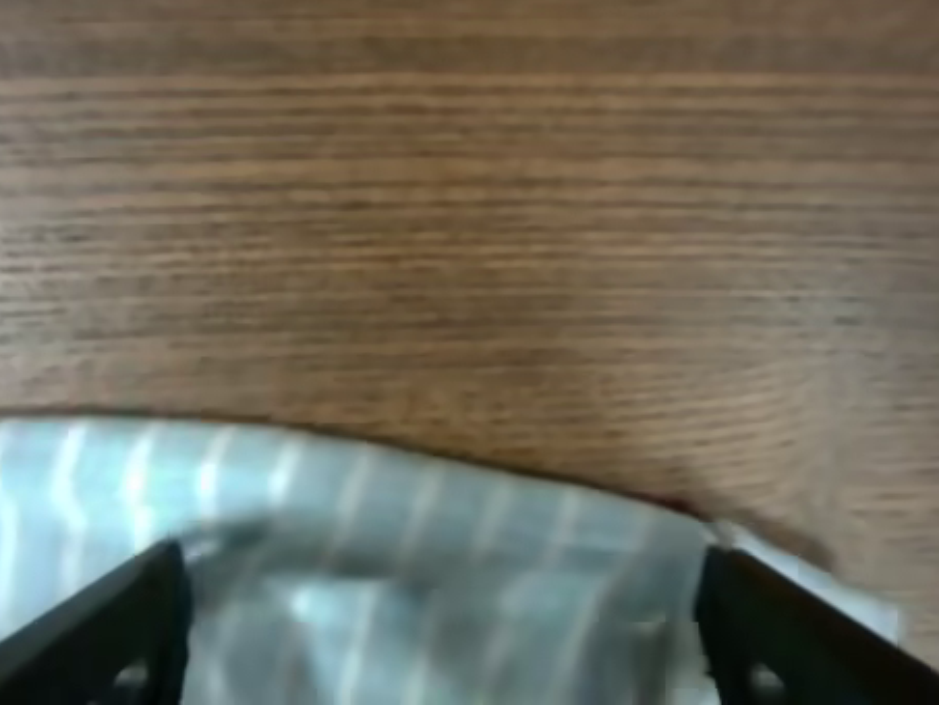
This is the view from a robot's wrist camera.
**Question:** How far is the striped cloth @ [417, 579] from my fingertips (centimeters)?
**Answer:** 1.1 centimeters

